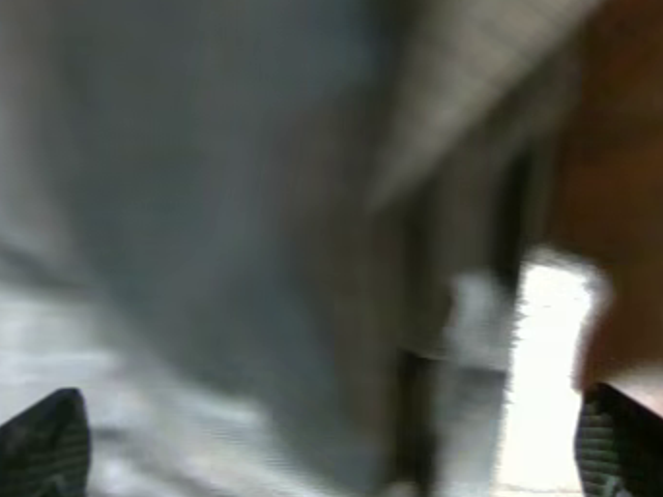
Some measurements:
- the depth at the spot at pixel (368,438) (centimetres)? Reply in plain English.
- 11.5 centimeters.
- Distance from the spot at pixel (281,395) to the spot at pixel (57,349) (centimetres)? Reply in plain English.
- Just about 4.7 centimeters.
- What's the depth of the spot at pixel (57,349) in this frame (centimetres)? Reply in plain English.
- 12.5 centimeters.
